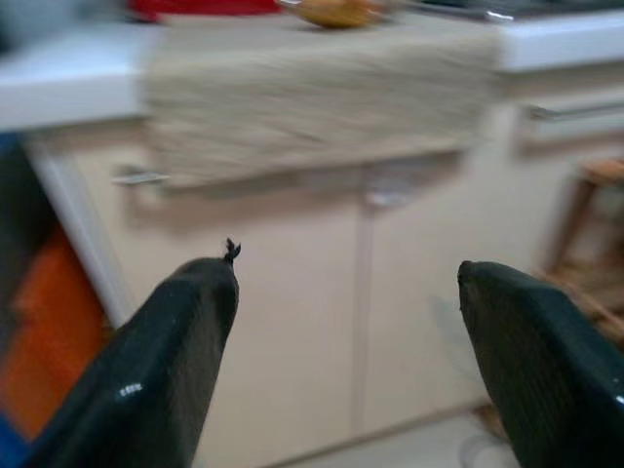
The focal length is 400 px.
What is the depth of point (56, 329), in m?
0.40
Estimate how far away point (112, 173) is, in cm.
36.4
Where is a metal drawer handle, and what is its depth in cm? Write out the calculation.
Location: (131, 175)
Edges: (114, 175), (169, 175)
Span in pixels = 169 - 114 = 55 px
Actual span ≈ 5.3 cm
Distance = focal length * actual span / span in pixels = 400 * 5.3 / 55 = 38.5 cm
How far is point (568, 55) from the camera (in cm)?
41.0
